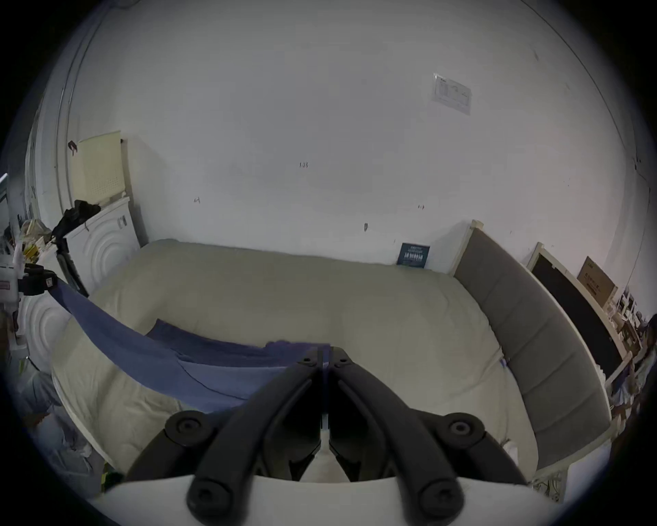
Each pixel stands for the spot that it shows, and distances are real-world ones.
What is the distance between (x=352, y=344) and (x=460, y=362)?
388mm

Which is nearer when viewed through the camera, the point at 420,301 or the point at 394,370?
the point at 394,370

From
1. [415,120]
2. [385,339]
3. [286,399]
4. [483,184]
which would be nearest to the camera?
[286,399]

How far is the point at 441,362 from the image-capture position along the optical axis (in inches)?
20.50

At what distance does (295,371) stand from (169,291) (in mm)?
903

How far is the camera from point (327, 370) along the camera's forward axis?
85 millimetres

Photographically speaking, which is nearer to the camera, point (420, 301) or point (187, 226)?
point (420, 301)

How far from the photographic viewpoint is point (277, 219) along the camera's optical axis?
1.029 m

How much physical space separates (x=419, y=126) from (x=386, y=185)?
356mm

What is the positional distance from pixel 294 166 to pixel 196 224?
29.17 inches

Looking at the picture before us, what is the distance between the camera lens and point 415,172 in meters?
0.857

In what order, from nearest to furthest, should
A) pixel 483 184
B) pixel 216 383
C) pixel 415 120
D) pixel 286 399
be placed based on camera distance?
pixel 286 399 → pixel 216 383 → pixel 415 120 → pixel 483 184

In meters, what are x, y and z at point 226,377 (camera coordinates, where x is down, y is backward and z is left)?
(0.316, -0.431, 0.283)

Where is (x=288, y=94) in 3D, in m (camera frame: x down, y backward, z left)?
(-0.800, -0.681, 0.191)

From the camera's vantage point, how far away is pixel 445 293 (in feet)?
2.728

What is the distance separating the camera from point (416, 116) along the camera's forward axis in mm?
705

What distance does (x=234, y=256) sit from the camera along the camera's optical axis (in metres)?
0.978

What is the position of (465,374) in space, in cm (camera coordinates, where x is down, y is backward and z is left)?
(36.4, -46.6, -45.1)

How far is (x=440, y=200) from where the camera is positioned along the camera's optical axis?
0.923 meters

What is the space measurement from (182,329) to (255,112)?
1.005 metres

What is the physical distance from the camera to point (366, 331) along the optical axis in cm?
63.9

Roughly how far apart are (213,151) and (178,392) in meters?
1.095

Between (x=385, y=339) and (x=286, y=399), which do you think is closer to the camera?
(x=286, y=399)
